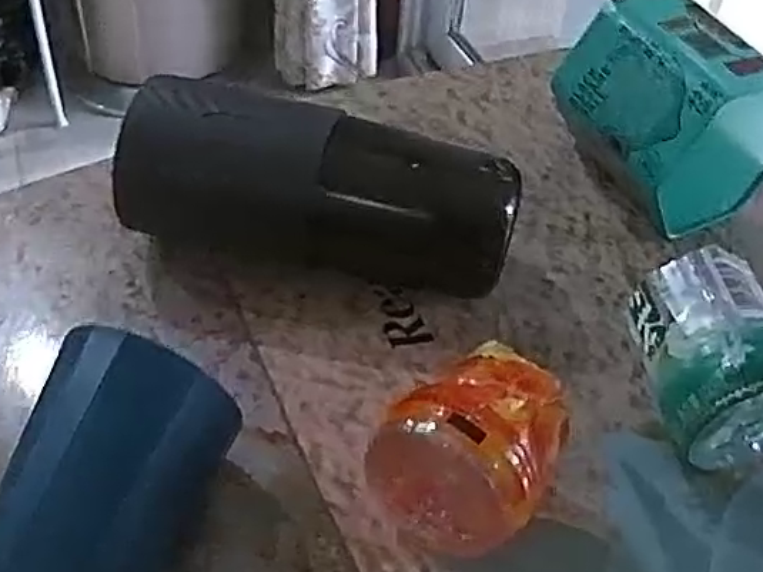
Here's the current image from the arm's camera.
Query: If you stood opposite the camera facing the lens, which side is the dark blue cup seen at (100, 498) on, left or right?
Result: right
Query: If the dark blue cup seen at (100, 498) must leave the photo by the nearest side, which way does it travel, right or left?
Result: left
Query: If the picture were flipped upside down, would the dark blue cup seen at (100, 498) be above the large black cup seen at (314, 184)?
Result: yes
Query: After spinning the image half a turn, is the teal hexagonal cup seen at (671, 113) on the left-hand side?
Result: yes
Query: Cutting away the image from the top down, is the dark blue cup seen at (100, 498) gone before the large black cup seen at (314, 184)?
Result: no
